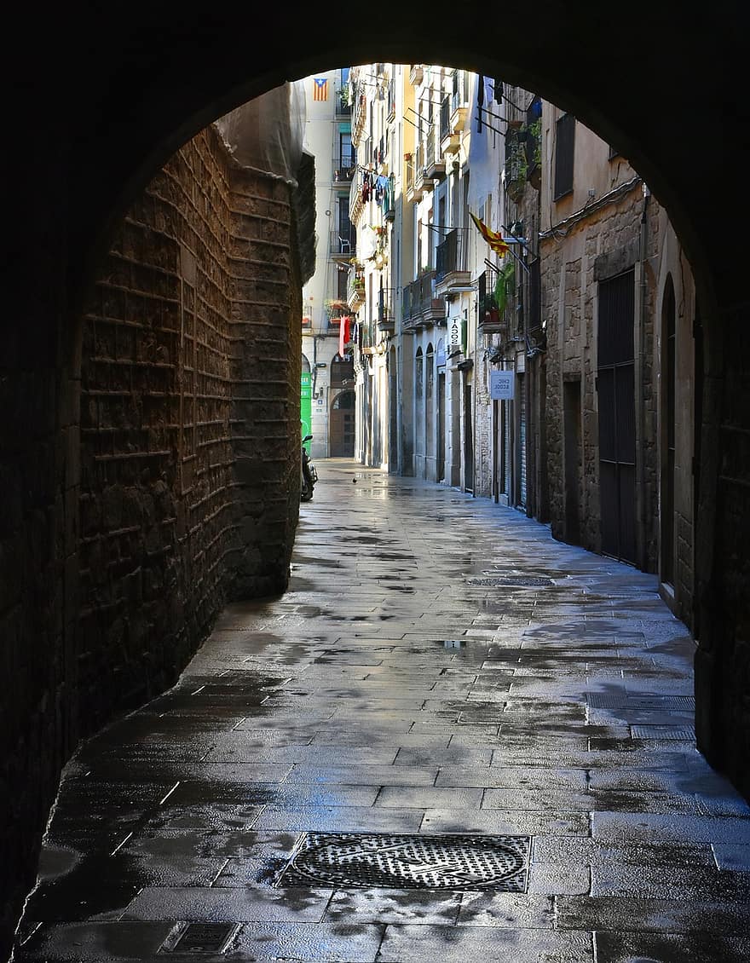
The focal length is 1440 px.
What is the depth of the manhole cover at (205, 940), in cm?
434.4
